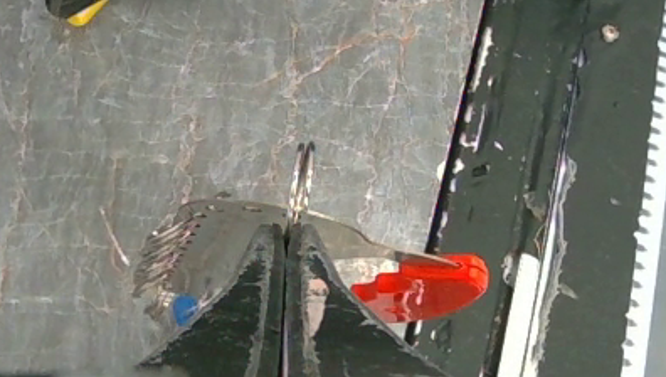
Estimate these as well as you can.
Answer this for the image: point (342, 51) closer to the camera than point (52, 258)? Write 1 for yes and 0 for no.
0
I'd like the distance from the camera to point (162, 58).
401 mm
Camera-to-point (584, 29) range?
460 mm
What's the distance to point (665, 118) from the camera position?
452 mm
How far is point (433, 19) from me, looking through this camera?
442 mm
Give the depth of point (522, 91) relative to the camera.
440 mm
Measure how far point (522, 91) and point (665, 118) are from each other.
92 mm
